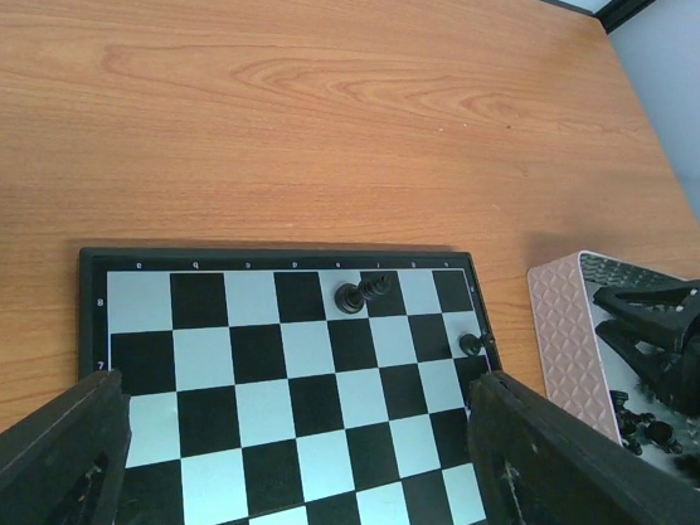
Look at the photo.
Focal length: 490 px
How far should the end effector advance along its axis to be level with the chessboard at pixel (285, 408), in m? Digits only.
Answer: 0.132
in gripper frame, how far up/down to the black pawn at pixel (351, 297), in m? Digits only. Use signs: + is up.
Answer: -0.098
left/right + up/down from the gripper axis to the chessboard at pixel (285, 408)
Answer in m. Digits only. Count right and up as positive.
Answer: (-0.007, -0.134)
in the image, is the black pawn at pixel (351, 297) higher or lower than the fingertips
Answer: higher
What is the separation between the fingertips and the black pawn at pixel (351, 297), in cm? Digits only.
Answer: 21.4
